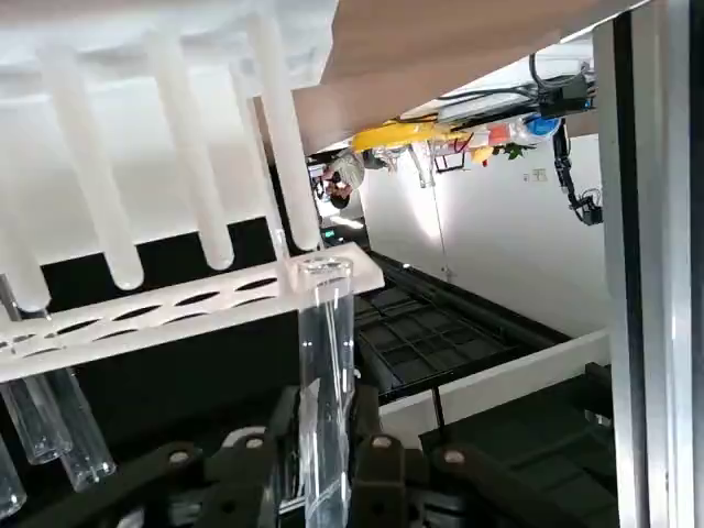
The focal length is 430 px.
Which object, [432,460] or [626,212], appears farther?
[626,212]

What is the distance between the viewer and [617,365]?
253 millimetres

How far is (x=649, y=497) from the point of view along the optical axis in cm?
25.8

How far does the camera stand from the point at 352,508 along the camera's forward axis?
0.255 ft

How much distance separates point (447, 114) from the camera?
640mm

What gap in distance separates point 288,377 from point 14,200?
1.35 meters

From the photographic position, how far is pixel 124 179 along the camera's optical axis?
0.17 m

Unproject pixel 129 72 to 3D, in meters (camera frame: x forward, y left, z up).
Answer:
(0.136, 0.072, 0.064)

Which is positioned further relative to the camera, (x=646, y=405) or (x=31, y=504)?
(x=31, y=504)

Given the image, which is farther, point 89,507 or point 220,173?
point 220,173

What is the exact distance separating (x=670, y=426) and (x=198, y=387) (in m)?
1.36

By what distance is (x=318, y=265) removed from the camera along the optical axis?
5.52 inches

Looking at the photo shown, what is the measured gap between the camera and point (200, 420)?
139.0 centimetres

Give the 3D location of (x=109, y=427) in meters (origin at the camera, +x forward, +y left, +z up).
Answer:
(1.320, 0.763, -0.491)

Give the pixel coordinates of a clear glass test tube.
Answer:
(327,374)

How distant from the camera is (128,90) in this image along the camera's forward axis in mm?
149

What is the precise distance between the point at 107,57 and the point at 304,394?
0.390 ft

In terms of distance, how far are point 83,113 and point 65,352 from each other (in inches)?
3.13
